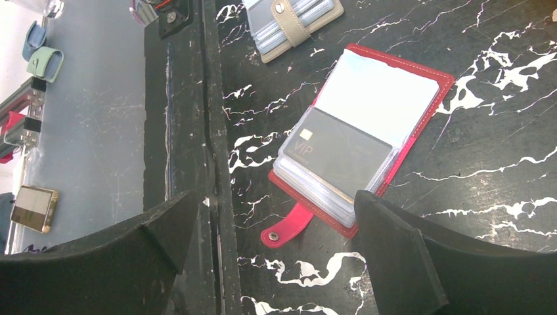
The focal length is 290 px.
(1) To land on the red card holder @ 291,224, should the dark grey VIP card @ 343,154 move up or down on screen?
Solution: Down
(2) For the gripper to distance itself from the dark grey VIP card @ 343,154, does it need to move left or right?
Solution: Left
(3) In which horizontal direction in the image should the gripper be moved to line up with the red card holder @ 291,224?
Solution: Right
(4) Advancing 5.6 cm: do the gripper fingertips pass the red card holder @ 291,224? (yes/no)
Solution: Yes
